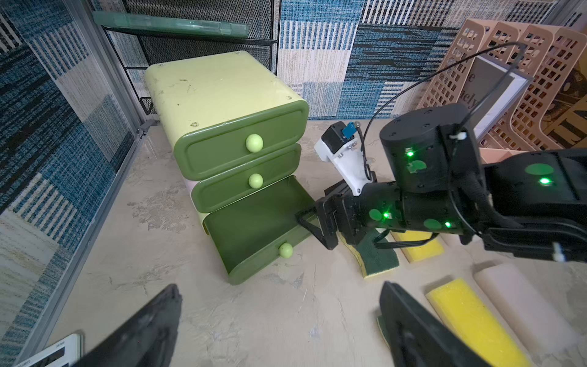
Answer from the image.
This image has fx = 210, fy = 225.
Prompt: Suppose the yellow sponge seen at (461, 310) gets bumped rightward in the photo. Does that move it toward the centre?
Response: no

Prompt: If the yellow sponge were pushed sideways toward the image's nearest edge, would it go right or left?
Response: right

